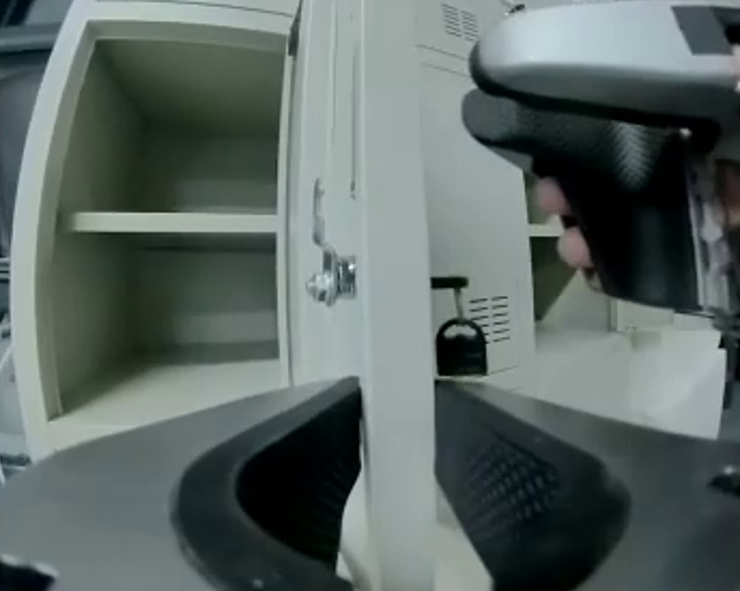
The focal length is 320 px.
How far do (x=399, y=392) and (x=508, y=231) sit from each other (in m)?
0.373

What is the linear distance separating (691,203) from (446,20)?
0.465 metres

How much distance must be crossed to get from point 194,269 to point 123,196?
200mm

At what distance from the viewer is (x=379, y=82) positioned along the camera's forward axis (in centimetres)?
9.6

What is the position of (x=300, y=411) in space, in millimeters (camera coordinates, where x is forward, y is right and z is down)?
(93, -20, 33)

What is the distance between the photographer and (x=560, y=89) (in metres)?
0.071

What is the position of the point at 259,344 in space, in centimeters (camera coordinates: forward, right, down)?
(64.0, -21.8, 10.1)

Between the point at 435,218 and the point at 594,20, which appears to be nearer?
the point at 594,20

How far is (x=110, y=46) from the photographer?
0.259 m

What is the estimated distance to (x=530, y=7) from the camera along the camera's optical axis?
427 mm

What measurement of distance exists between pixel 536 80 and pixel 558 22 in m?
0.019

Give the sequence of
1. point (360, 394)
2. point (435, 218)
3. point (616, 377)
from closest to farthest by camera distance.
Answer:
point (360, 394) < point (435, 218) < point (616, 377)

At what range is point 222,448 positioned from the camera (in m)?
0.072

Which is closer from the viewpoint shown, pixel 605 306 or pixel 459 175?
pixel 459 175

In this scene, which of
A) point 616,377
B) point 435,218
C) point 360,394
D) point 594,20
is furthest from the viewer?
point 616,377

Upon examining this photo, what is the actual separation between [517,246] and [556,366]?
202 mm

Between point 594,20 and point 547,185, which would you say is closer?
point 594,20

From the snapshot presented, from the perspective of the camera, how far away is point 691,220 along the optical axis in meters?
0.089

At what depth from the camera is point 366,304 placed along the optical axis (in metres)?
0.104

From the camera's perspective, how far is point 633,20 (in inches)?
2.05

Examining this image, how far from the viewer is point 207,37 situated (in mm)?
276

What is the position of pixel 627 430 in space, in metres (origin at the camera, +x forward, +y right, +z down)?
(0.067, 0.062, 0.037)
